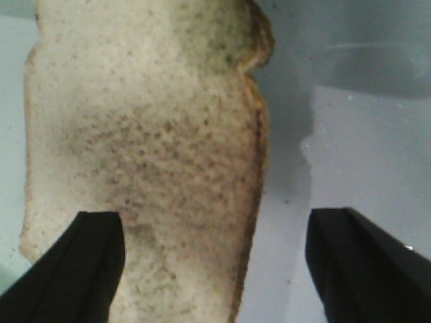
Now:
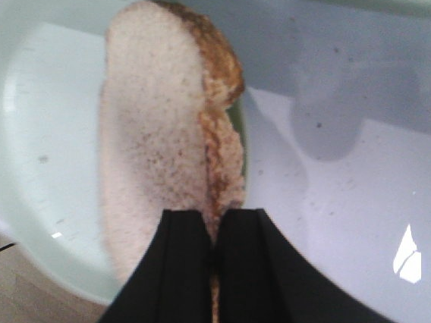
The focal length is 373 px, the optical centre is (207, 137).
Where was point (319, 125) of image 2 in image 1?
hidden
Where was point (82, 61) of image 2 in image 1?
[1, 49]
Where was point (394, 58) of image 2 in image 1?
[339, 10]
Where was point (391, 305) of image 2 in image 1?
hidden
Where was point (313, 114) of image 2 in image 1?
hidden
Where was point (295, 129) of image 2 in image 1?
hidden
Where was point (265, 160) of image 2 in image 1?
hidden
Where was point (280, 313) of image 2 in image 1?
on the gripper
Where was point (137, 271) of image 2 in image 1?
on the gripper
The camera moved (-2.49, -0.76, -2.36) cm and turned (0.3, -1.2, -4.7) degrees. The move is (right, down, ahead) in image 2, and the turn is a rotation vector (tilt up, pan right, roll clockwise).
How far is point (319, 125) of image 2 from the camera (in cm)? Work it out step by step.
In image 1: hidden, so can't triangulate
Estimated depth ~ 17.3 cm
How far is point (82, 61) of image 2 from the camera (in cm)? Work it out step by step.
In image 1: (1, 49)
Lens distortion: small
Without the rotation = (1, 49) rotated by (-0.3, 1.2, 4.7) degrees = (19, 36)
Shift in x = 19 - 82 = -63 px
Pixels from centre = 19 - 207 = -188 px
Depth = (focal length * move right - pixels from centre * move ahead) / shift = (373 * (-2.49) - (-188) * (-2.36)) / (-63) = (-928.77 - 443.68) / (-63) = -1372.45 / (-63) = 21.8 cm
